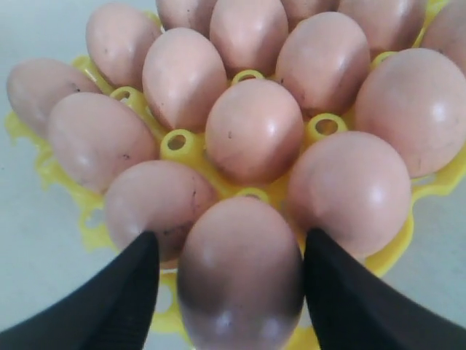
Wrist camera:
The gripper tips — how far from the brown egg at (240, 266)? Use centimetres. Round it.
=> Approx. 2 cm
